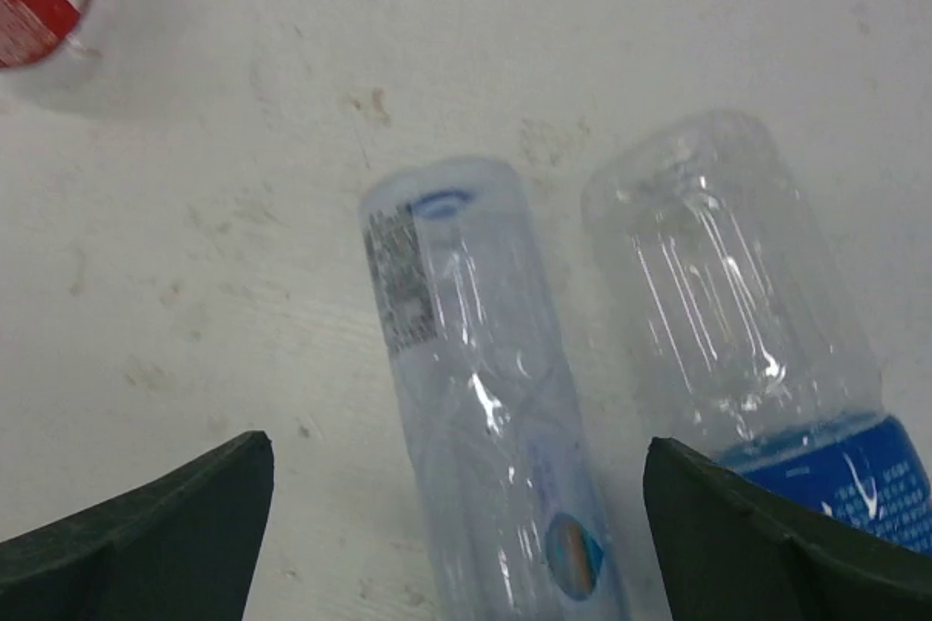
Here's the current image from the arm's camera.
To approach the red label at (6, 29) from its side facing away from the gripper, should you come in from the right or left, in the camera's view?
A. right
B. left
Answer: B
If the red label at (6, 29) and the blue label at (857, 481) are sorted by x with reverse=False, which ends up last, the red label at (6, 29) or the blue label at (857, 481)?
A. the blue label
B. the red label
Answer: A
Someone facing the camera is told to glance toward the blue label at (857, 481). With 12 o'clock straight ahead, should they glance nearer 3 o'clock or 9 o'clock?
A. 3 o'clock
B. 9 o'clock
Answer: B
